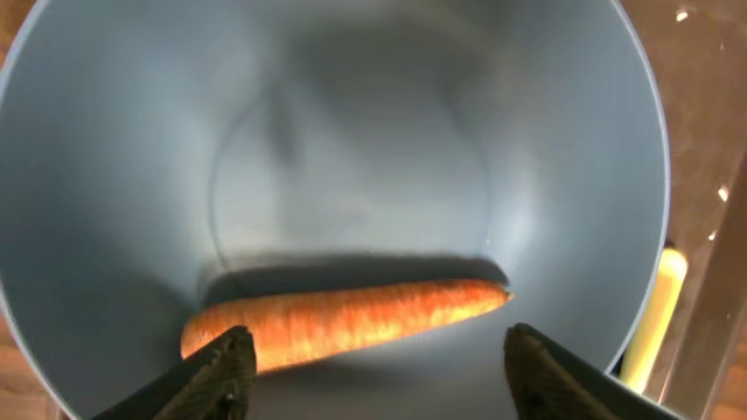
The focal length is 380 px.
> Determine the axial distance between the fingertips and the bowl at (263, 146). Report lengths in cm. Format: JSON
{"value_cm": 7.5}
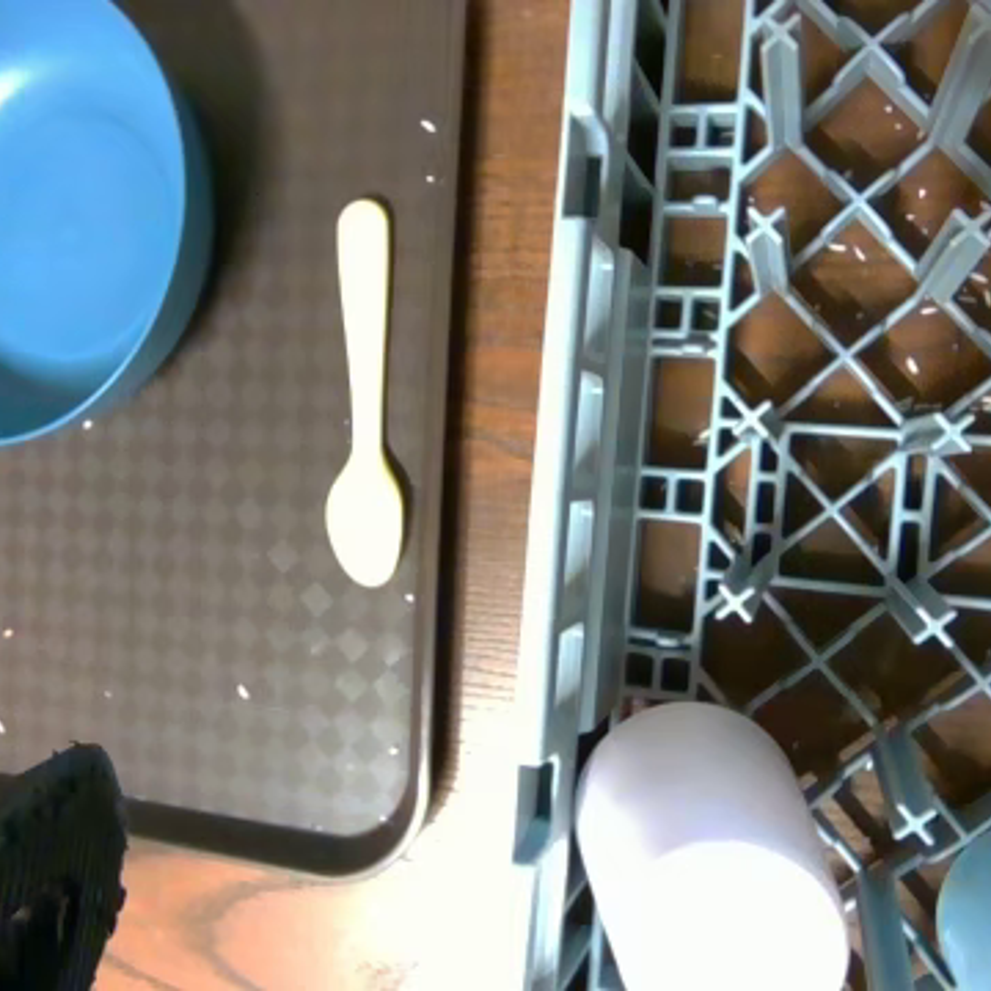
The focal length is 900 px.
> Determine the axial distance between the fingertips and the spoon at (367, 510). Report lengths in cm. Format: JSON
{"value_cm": 26.4}
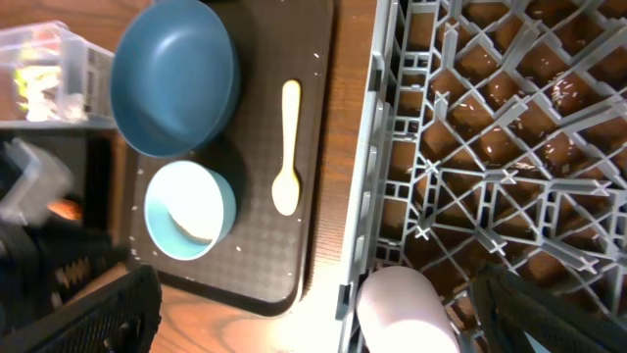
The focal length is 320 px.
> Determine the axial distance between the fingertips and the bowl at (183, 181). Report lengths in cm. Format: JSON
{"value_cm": 29.9}
